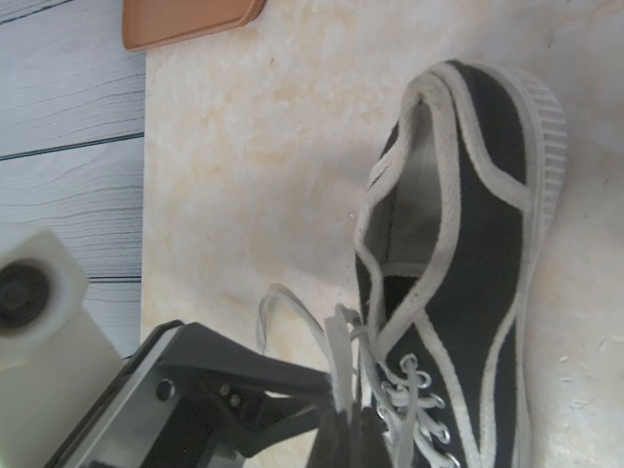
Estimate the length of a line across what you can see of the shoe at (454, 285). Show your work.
Physical span: about 7.2 cm
Opposite edges: (357, 275), (527, 294)
Apparent span = sqrt((527 - 357)^2 + (294 - 275)^2) = 171 px
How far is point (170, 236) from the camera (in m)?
0.463
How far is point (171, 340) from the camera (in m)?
0.147
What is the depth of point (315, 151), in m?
0.273
